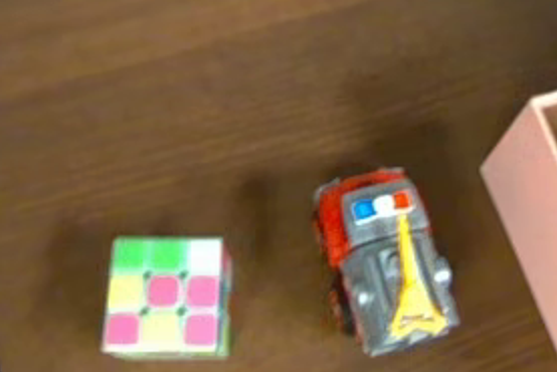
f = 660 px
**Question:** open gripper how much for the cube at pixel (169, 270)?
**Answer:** Just about 6.1 cm.

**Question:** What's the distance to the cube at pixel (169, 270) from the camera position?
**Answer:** Somewhere near 33.5 cm.

